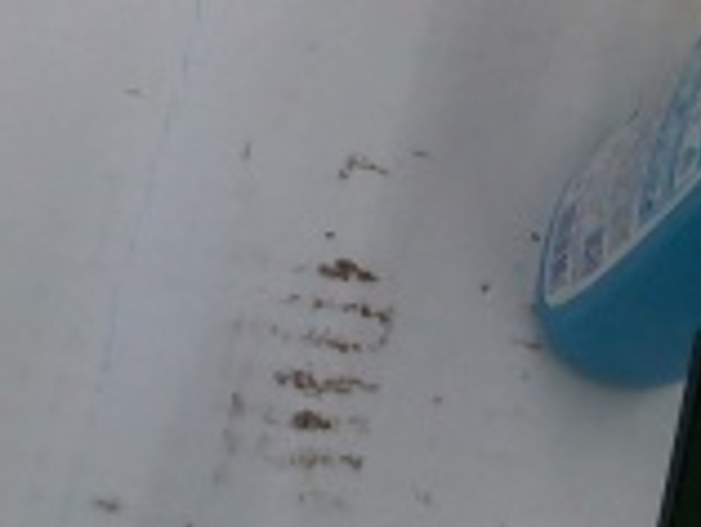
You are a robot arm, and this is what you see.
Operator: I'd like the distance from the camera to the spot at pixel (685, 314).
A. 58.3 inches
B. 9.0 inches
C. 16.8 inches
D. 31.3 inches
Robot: B
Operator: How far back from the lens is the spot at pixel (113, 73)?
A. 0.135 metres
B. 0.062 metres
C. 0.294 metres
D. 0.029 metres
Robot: C
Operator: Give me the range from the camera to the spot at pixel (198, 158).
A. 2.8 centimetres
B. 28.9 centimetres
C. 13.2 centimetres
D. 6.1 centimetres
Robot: B
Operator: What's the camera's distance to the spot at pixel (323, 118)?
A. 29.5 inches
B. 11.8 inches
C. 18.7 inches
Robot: B
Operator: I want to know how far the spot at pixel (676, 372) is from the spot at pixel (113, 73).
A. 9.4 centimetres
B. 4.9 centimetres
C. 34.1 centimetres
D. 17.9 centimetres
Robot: D
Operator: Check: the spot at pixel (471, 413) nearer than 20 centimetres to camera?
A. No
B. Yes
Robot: A
